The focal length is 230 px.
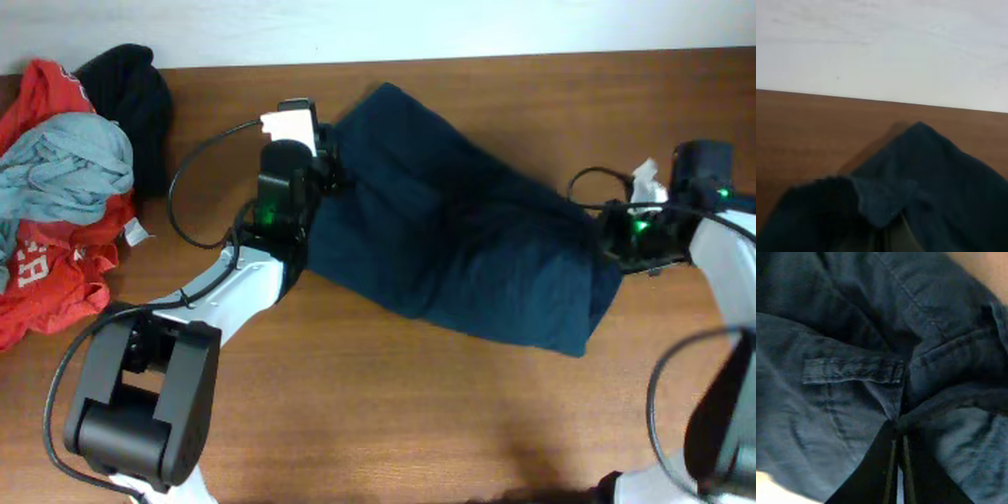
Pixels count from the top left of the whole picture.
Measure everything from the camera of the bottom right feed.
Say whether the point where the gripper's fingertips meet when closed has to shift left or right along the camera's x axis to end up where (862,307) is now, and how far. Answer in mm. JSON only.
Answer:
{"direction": "left", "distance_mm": 21}

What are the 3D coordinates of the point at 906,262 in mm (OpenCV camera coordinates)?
(16, -73, 141)

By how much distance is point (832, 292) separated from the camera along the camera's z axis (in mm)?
175

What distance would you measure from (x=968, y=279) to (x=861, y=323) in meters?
0.079

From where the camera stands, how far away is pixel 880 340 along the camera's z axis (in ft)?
0.536

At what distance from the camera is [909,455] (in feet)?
0.213

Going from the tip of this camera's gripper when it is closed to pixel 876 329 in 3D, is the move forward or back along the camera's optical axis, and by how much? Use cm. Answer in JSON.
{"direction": "forward", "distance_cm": 6.9}

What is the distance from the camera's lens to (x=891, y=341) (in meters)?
0.159

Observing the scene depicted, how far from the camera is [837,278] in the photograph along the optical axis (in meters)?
0.169

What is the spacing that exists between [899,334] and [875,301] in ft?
0.096

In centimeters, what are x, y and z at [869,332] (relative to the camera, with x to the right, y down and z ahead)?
(-0.9, -3.3, 16.7)

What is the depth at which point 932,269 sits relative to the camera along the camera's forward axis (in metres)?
0.136

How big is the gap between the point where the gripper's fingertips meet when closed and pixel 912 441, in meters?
0.026

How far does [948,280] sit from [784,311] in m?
0.137

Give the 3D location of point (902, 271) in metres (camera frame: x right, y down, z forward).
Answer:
(0.013, -0.067, 0.142)

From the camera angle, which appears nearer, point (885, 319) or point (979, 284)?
point (979, 284)

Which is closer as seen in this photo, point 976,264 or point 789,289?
point 976,264

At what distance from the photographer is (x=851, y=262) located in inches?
6.28

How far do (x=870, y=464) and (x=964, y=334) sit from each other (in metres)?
0.098

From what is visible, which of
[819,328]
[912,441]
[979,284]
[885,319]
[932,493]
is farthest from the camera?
[819,328]

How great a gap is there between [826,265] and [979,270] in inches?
4.28

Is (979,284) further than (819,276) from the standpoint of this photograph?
No

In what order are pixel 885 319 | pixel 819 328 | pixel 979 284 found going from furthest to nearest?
1. pixel 819 328
2. pixel 885 319
3. pixel 979 284

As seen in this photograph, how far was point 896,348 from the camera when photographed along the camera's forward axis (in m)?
0.157

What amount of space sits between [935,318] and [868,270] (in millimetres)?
58

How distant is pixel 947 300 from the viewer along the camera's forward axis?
0.437 feet

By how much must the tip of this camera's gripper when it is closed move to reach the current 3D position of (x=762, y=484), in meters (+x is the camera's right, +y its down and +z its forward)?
(-0.201, 0.140, 0.290)
